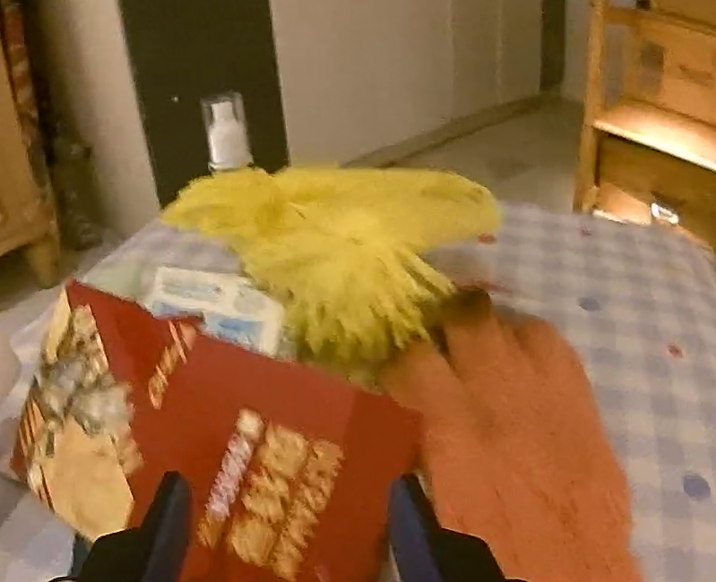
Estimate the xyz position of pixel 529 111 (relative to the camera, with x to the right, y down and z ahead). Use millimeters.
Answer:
(774, -809, 2307)

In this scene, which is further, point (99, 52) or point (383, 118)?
point (383, 118)

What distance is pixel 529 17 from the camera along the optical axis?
2076 millimetres

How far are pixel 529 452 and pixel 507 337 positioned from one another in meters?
0.070

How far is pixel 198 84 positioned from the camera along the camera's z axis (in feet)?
3.639

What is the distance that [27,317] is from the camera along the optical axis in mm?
1084

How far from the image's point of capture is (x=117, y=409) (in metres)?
0.168

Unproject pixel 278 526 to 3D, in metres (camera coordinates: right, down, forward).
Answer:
(-0.022, 0.068, 0.148)

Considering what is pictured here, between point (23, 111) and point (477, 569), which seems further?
point (23, 111)

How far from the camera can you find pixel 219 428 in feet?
0.518

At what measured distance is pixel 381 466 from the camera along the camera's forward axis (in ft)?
0.518

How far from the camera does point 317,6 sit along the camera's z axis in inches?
49.87

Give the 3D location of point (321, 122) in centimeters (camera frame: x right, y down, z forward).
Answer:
(-8.9, -45.2, 142.9)

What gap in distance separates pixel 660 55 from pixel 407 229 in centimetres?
150.8

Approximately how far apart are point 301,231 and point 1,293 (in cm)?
127.0

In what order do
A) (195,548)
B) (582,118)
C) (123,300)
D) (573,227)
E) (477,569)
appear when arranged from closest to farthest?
1. (477,569)
2. (195,548)
3. (123,300)
4. (573,227)
5. (582,118)

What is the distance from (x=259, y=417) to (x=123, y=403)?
5.0cm

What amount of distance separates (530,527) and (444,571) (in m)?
0.093

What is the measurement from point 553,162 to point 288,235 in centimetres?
172.8

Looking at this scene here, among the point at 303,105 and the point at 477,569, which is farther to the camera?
the point at 303,105

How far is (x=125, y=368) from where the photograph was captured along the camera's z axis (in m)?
0.174

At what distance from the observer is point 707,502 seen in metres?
0.190

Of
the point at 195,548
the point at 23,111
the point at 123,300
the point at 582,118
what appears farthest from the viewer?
the point at 582,118
